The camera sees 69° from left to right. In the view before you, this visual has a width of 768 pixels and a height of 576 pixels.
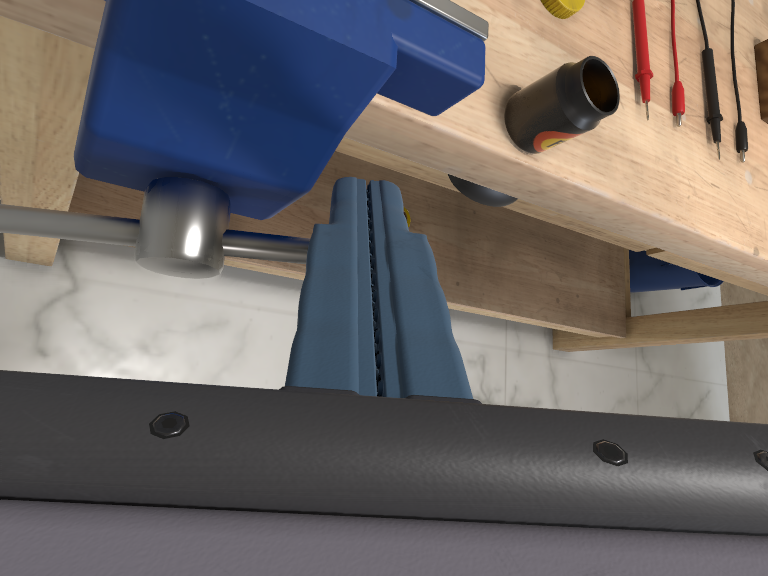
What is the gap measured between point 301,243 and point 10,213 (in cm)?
9.7

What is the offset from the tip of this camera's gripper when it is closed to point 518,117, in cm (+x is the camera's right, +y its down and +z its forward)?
(9.4, -8.1, 15.4)

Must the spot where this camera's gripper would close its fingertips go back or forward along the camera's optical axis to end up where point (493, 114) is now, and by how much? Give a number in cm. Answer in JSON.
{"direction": "forward", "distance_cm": 16.2}

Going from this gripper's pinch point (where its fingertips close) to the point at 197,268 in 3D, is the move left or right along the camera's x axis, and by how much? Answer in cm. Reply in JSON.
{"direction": "left", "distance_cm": 5.7}

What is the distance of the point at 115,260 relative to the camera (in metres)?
1.046

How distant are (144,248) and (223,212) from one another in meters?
0.029

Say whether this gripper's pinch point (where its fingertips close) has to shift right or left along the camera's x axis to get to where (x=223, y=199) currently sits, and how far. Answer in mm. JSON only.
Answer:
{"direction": "left", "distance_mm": 50}

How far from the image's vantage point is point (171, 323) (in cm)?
108.3

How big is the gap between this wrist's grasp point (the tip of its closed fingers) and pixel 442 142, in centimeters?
17.0

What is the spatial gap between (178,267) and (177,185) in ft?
0.091

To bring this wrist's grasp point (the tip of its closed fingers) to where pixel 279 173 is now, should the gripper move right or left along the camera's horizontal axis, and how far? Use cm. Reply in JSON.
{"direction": "left", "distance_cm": 2.9}

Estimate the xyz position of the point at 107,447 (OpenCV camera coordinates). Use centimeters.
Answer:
(-3.3, 1.9, 6.6)

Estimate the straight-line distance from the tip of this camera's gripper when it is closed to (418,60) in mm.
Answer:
57

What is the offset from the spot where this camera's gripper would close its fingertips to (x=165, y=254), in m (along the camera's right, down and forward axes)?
(-0.065, 0.018, -0.022)

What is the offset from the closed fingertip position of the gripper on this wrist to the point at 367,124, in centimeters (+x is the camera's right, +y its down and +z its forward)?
(-0.3, -7.1, 13.4)

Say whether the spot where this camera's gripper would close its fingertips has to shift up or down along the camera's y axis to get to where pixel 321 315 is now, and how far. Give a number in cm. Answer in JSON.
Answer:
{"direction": "down", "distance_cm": 3.4}

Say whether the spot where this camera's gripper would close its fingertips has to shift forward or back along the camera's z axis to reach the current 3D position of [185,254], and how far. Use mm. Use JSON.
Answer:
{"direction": "back", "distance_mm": 21}

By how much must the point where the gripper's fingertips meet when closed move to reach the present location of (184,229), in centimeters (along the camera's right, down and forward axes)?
(-5.9, 0.9, -1.9)

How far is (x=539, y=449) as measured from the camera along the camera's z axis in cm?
7.5

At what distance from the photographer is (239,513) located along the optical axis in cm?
6.1
